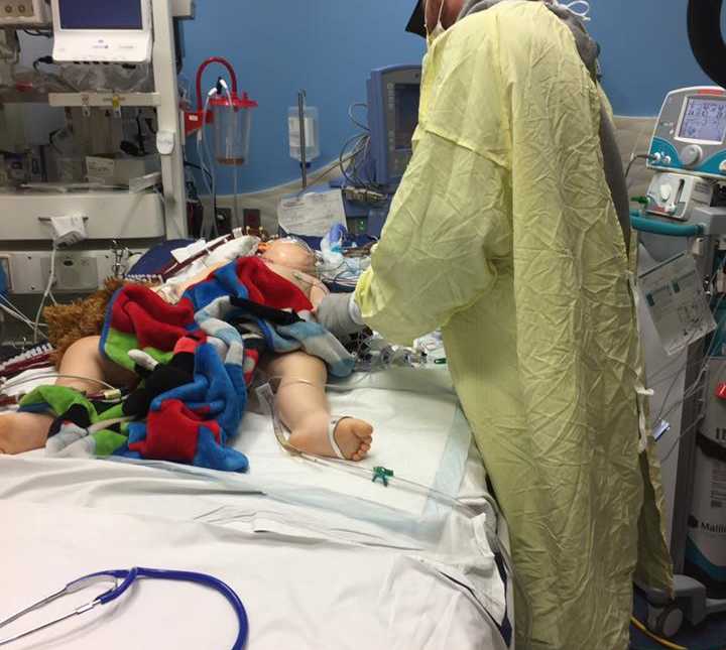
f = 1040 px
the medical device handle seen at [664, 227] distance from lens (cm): 216.0
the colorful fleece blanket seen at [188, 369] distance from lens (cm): 171.4
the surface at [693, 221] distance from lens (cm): 214.3
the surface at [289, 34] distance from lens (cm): 302.4
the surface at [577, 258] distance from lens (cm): 158.1
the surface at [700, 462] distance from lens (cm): 237.8
